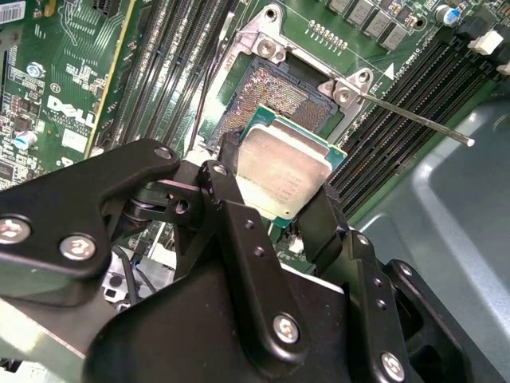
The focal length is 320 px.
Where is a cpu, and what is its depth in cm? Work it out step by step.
Position in the image: (283, 163)
Edges: (240, 144), (316, 191)
Size in pixels = √((316 - 240)² + (191 - 144)²) = 89 px
Physical size ≈ 4.3 cm
Depth = focal length × physical size / size in pixels = 320 × 4.3 / 89 = 15.5 cm
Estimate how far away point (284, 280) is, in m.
0.076
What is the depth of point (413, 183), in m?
0.189
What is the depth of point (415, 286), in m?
0.108
